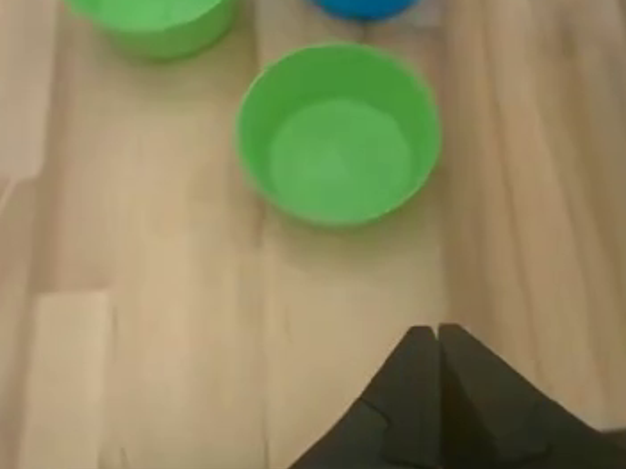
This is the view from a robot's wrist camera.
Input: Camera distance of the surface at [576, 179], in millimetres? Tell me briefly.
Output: About 370 mm.
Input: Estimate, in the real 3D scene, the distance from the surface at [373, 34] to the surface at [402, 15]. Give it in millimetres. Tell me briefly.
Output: About 28 mm apart.
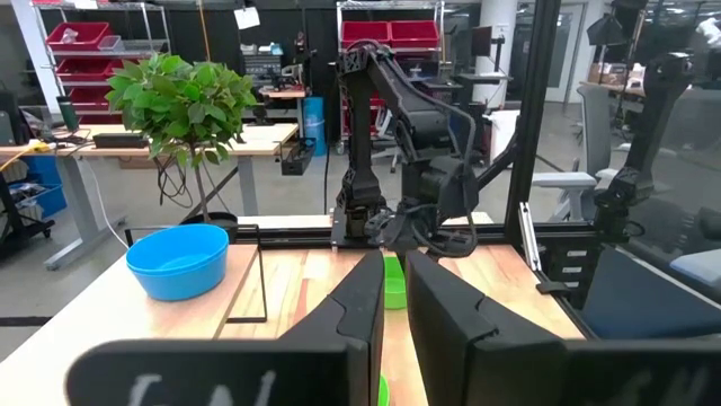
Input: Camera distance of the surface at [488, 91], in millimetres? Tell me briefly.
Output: About 4149 mm.
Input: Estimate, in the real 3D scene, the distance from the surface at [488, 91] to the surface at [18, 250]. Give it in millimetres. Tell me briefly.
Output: About 4508 mm apart.
